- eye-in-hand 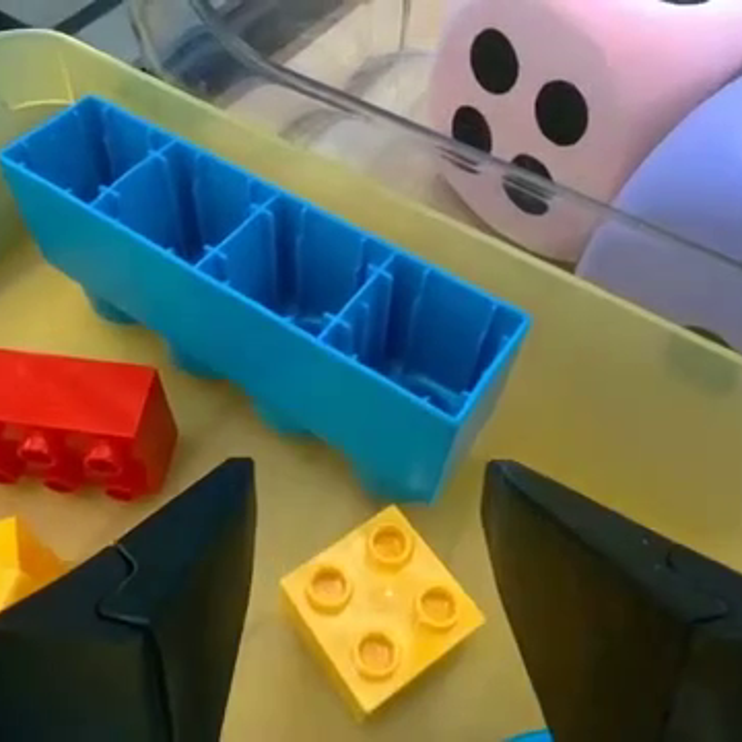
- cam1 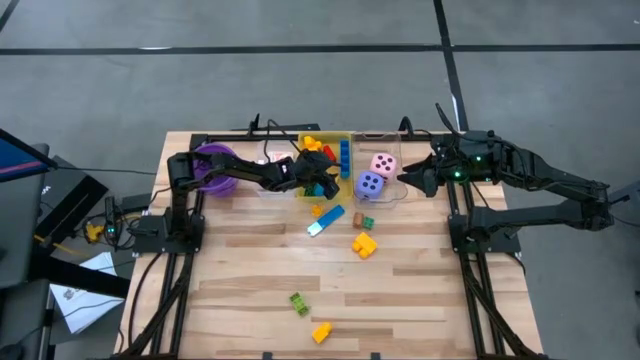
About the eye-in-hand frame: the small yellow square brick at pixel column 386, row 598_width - 3 centimeters.
